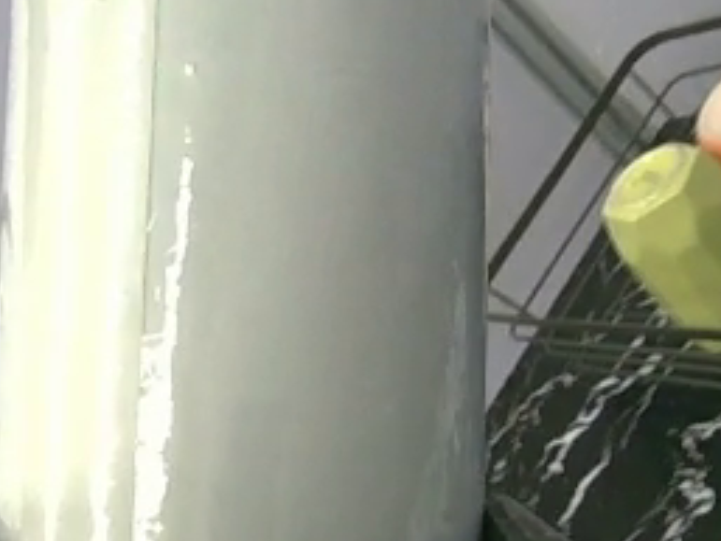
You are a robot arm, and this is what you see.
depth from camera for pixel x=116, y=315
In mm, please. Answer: 110
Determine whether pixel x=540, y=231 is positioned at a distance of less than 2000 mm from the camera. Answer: Yes.
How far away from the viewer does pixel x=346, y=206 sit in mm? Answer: 113
